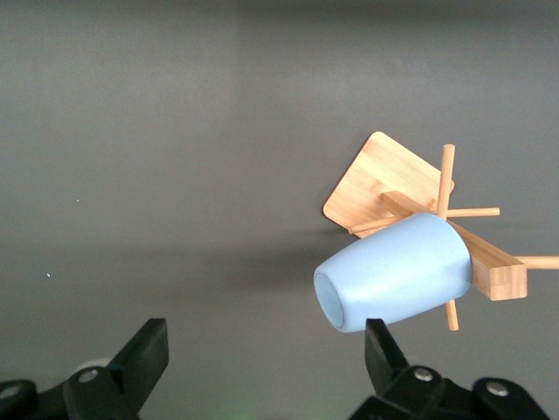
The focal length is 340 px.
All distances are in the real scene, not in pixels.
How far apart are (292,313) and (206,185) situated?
0.887 ft

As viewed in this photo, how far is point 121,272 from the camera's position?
0.606 metres

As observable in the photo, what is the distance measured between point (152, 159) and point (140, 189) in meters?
0.056

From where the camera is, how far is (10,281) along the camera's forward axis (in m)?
0.620

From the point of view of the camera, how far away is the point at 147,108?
21.62 inches

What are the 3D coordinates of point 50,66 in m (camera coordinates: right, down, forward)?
(-0.377, -0.236, 0.544)

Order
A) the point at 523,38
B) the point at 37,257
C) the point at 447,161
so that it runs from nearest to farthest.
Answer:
the point at 447,161, the point at 523,38, the point at 37,257

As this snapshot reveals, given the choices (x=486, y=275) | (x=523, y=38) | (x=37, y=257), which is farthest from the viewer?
(x=37, y=257)

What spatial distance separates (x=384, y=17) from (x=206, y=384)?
70.3 centimetres

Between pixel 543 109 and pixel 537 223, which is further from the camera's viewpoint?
pixel 537 223

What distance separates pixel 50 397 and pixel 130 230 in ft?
1.726

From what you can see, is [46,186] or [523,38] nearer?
[523,38]

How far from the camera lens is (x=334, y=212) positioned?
55.4 cm

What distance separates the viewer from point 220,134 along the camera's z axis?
55.1cm

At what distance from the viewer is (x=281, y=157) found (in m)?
0.553

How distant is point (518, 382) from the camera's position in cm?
60.7

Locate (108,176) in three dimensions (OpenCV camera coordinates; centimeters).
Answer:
(-29.6, -6.0, 57.4)

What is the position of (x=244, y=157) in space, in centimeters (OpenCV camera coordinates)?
(-6.1, -8.7, 55.6)

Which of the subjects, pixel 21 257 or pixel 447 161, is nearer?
pixel 447 161

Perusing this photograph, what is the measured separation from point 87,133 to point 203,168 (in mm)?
203

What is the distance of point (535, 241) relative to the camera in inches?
21.95

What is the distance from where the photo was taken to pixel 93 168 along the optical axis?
573 millimetres

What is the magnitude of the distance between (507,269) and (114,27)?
24.03 inches
